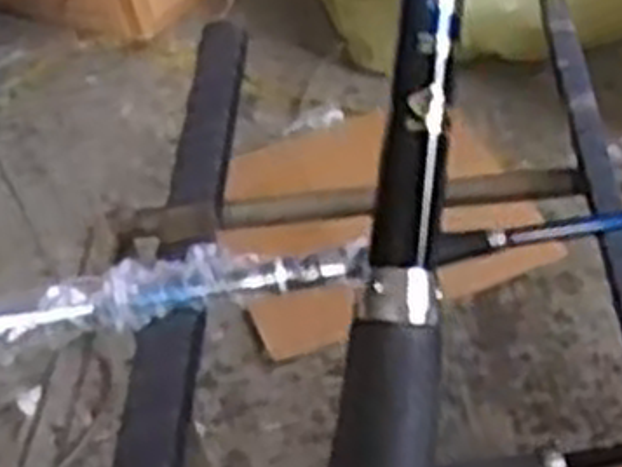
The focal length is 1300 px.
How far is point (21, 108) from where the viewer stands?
2066mm

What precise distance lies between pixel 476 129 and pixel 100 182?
1.776ft

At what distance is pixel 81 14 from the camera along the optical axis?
2.139 m

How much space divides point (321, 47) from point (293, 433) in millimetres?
821

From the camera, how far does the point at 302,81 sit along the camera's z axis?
1.991m

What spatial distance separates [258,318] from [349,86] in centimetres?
50.6

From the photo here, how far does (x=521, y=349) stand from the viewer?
5.044ft

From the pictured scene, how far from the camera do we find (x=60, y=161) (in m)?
1.984

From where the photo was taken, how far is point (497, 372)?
1521 mm

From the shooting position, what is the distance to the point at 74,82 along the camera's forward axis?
2105 mm

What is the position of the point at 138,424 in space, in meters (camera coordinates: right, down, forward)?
(-0.105, 0.119, 0.848)

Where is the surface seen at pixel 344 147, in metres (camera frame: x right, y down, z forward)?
(0.050, -0.128, 1.940)

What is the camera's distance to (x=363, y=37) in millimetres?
1972

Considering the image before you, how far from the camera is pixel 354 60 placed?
2.026 m

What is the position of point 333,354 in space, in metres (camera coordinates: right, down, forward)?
(0.029, 0.146, 1.588)

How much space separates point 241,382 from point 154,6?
79.1cm
